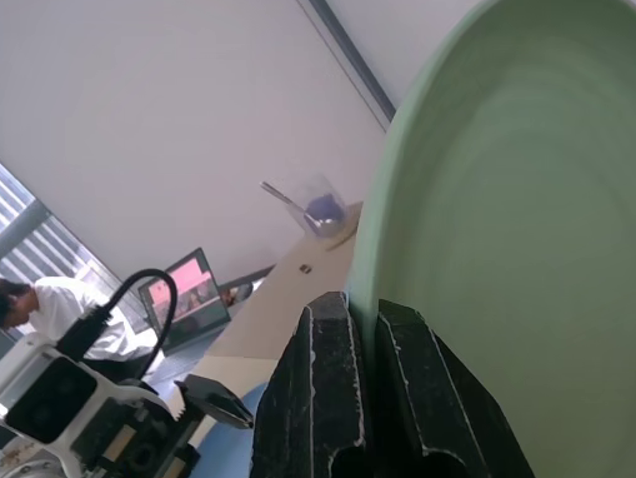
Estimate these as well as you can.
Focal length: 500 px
Where along the depth axis is the spot at pixel (x=58, y=388), counting from the camera? -> about 248 mm
Taking depth into account, what's the distance between the spot at pixel (x=582, y=253) and the spot at pixel (x=58, y=388)? -> about 245 mm
how far apart the spot at pixel (x=541, y=48) and the spot at pixel (x=43, y=389) -> about 258 mm
From where the camera is, is the spot at pixel (x=43, y=389) the more distant one compared to the spot at pixel (x=541, y=48)? -> yes
What is the true 3D distance from the spot at pixel (x=565, y=312) to the spot at pixel (x=556, y=270)? -> about 12 mm
